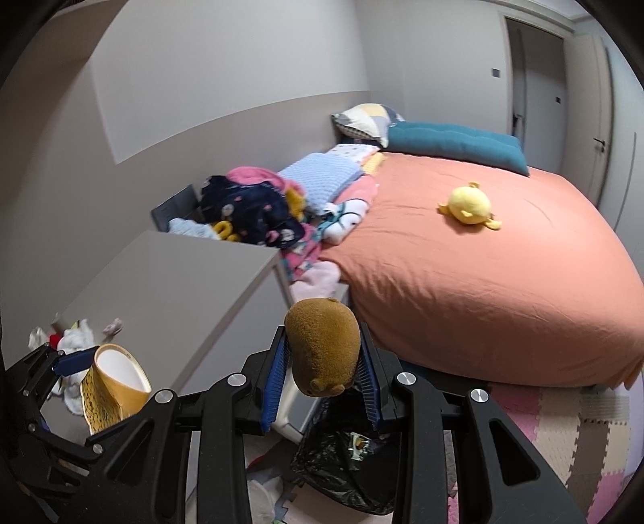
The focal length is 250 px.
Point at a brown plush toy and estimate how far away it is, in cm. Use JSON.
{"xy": [323, 331], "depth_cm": 10.0}
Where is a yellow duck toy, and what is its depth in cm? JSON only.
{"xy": [468, 204], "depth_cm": 80.1}
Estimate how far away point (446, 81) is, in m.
1.772
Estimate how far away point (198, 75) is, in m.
0.576
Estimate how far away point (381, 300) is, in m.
0.749
